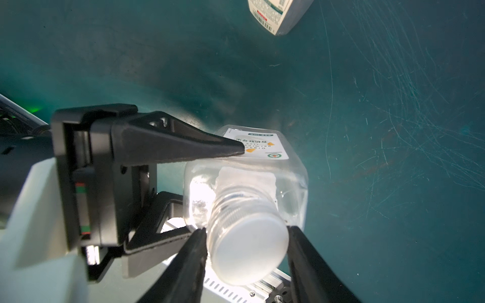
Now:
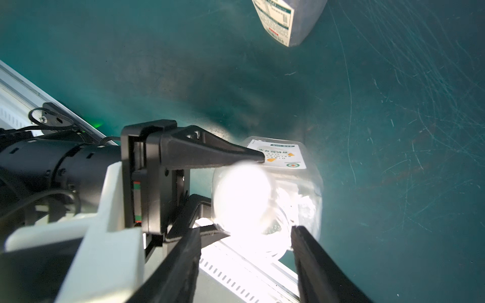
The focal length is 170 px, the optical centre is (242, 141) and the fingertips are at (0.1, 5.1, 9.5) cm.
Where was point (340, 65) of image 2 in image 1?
[324, 61]
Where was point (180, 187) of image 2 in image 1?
[145, 185]
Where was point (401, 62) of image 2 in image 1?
[379, 63]
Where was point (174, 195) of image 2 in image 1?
[135, 196]
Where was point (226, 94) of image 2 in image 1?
[204, 82]
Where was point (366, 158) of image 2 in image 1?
[341, 154]
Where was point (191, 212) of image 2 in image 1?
[159, 213]
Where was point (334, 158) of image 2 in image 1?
[313, 154]
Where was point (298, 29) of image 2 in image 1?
[292, 15]
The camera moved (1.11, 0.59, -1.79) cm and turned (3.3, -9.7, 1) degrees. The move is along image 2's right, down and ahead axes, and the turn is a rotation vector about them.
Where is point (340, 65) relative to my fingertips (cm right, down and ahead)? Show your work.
In image 1: (324, 61)
Lens distortion: small
Corrected for the turn = (324, 61) rotated by (-3.3, 9.7, -1) degrees = (359, 63)
Disparity in x = 359 − 340 = 19 px
Pixels from centre = 359 − 242 = 117 px
Depth = (focal length × move right − pixels from centre × move ahead) / disparity = (170 × 1.11 − 117 × (-1.79)) / 19 = (188.7 − (-209.43)) / 19 = 398.13 / 19 = 21.0 cm
Right of the camera ≈ 12.1 cm
Down from the camera ≈ -8.7 cm
From the fingertips = (right, down, depth) − fingertips = (12.1, -8.7, 21.0) − (0.1, 5.1, 9.5) = (12.0, -13.8, 11.5) cm
If I closed now, would that point be between the fingertips? no
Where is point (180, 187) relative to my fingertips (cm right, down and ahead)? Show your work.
In image 1: (145, 185)
Lens distortion: small
Corrected for the turn = (145, 185) rotated by (-3.3, 9.7, -1) degrees = (180, 193)
Disparity in y = 193 − 187 = 6 px, too small to triangulate
Depth by eye ≈ 15.8 cm
Right of the camera ≈ -5.8 cm
Down from the camera ≈ 4.0 cm
From the fingertips = (right, down, depth) − fingertips = (-5.8, 4.0, 15.8) − (0.1, 5.1, 9.5) = (-5.9, -1.1, 6.3) cm
If I closed now, would that point be between the fingertips? no
